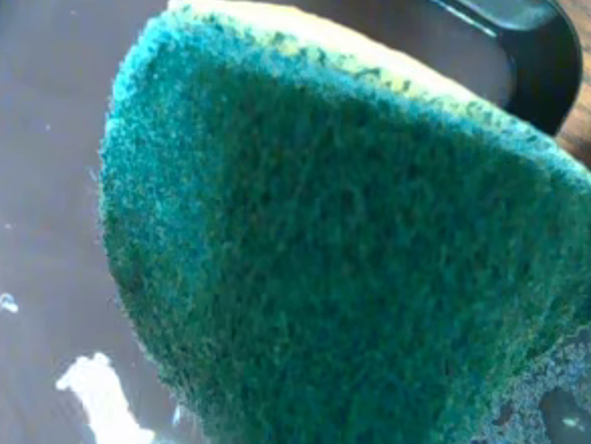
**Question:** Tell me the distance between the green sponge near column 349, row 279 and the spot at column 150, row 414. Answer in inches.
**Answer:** 8.0

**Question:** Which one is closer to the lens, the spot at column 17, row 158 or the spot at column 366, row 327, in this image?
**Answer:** spot at column 366, row 327

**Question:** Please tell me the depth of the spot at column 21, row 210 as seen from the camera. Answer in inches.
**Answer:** 9.1

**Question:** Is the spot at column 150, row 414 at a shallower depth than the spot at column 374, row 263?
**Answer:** No

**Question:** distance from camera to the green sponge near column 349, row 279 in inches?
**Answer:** 2.4

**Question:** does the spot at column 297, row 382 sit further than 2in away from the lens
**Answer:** Yes

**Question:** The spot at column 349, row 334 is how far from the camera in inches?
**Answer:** 2.4

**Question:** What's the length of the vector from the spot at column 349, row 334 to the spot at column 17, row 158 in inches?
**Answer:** 7.8

